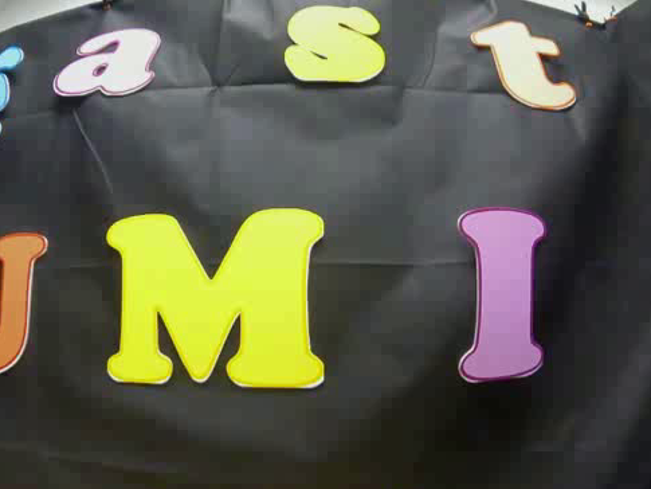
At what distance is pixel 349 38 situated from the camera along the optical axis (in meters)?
0.757

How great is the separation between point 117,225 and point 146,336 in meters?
0.209

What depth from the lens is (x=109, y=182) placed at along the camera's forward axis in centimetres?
65.4

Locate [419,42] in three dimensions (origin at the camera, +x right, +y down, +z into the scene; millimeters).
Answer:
(193, -476, 775)

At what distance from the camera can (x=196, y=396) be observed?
0.565 metres

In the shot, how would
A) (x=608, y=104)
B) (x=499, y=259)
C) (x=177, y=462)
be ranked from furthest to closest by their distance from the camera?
(x=608, y=104), (x=499, y=259), (x=177, y=462)

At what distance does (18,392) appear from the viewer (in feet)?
1.799

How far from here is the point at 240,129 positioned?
687 mm

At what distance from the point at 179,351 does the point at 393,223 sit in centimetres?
39.0

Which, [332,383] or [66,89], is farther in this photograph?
[66,89]

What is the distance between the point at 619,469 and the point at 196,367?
80.9 centimetres

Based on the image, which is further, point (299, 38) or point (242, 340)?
point (299, 38)

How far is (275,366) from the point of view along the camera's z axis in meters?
0.585

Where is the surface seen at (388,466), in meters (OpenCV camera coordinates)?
(0.103, 0.374, 0.562)

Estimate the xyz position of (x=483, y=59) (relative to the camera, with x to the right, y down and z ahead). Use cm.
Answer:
(32.8, -45.3, 78.3)

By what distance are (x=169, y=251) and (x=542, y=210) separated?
2.054ft

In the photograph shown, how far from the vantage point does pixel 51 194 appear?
64.9 centimetres

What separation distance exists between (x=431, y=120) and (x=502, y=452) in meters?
0.646

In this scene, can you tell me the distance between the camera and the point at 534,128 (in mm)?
745

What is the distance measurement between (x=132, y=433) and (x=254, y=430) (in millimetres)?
196

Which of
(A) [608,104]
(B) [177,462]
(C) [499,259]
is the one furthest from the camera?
(A) [608,104]

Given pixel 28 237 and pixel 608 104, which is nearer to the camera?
pixel 28 237

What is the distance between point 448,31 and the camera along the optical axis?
79.5 cm
